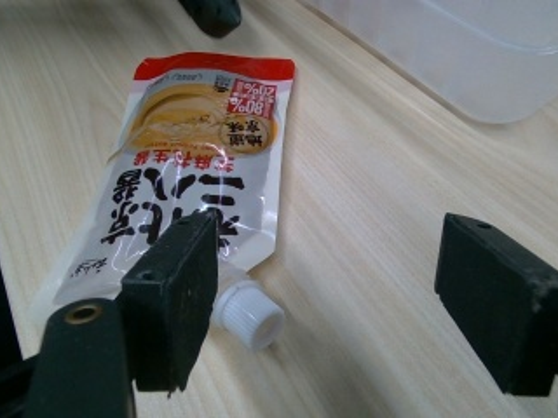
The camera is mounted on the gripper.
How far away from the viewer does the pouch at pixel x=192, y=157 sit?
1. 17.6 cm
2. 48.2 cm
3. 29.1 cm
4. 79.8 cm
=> 1. 17.6 cm
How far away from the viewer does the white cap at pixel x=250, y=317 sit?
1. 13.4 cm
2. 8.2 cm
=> 1. 13.4 cm
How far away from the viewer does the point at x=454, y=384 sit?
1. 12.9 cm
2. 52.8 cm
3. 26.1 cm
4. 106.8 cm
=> 1. 12.9 cm
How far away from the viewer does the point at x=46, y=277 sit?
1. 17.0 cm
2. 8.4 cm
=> 1. 17.0 cm
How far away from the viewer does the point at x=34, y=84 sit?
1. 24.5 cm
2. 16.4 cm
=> 1. 24.5 cm
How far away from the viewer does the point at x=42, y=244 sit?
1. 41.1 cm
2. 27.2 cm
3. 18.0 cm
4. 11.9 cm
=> 3. 18.0 cm
